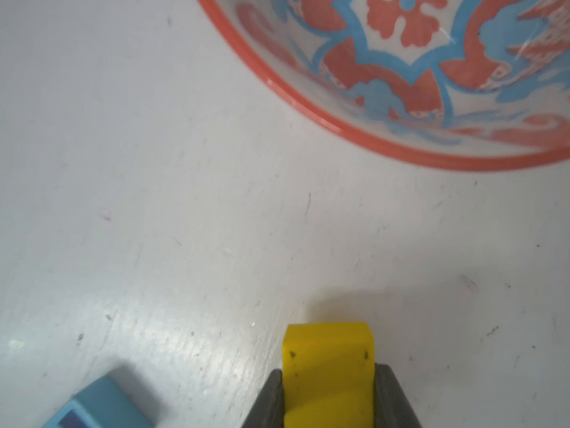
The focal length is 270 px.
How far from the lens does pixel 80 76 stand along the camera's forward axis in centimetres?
11.5

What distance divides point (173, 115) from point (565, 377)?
0.613 ft

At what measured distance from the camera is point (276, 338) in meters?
0.107

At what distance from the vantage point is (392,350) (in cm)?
10.2

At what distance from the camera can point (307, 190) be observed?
0.106m

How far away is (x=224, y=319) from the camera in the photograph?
109mm

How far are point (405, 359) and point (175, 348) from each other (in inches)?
3.66

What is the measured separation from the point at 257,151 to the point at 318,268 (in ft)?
0.163

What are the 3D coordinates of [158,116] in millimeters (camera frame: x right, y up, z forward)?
(-49, 35, 112)

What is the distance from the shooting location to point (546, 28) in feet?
0.283

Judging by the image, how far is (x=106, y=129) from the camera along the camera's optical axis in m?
0.114

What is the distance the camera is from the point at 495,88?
0.089 m

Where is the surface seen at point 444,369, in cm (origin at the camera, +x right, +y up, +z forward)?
(6.5, -5.9, 10.0)

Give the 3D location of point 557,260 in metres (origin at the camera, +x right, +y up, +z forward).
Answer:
(0.111, -0.017, 0.097)

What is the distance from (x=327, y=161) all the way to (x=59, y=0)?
0.387 feet

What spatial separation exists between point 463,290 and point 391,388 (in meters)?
0.052

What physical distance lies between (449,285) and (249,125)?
9.9cm

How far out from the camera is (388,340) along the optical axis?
0.102 meters
